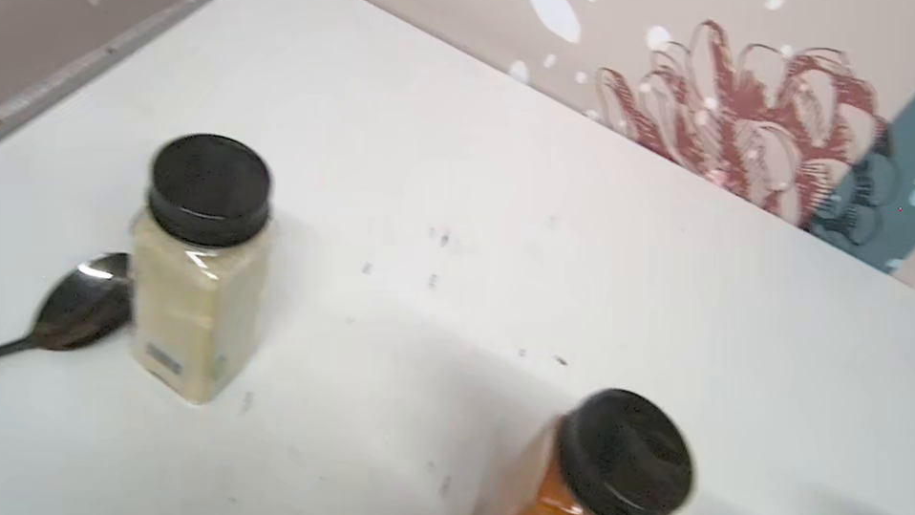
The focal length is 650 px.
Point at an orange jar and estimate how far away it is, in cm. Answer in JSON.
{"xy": [599, 480], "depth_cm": 19.7}
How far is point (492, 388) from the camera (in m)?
0.34
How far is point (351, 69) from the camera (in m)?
0.49
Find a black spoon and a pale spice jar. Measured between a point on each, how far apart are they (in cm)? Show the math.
Black spoon: at (83, 312), depth ~ 28.3 cm
Pale spice jar: at (203, 225), depth ~ 21.9 cm
Difference in the image plane ~ 7.8 cm
Depth difference = 28.3 - 21.9 = 6.4 cm
Total distance = sqrt(difference in the image plane**2 + depth difference**2) = sqrt(7.8**2 + 6.4**2) = 10.1 cm
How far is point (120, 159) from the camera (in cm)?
36.5
